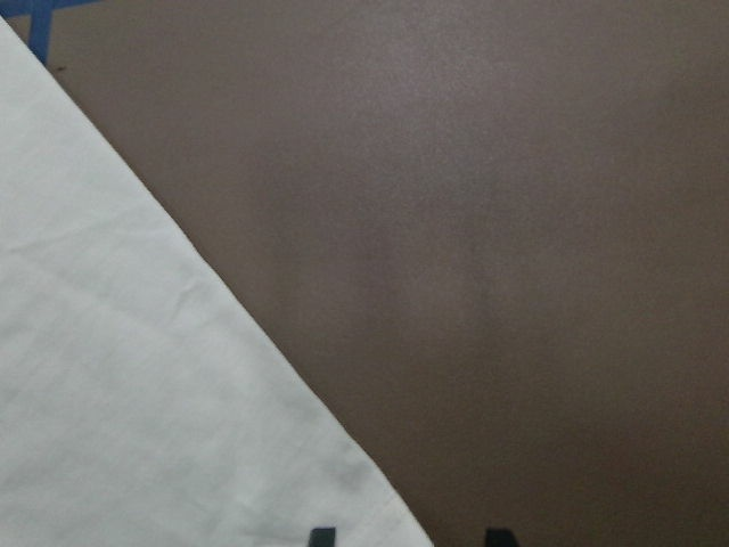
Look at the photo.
[request] Of the two, the spot at (124,475) and the spot at (709,522), which is closest to the camera? Tell me briefly.
[reply] The spot at (709,522), it seems.
[request] dist the spot at (695,348) to the spot at (107,198), in millimetres? Roughly is fine. Tell me briefly.
[reply] Around 213 mm.
[request] Is the spot at (107,198) or is the spot at (695,348) the farther one from the camera? Tell me briefly.
[reply] The spot at (107,198), by depth.
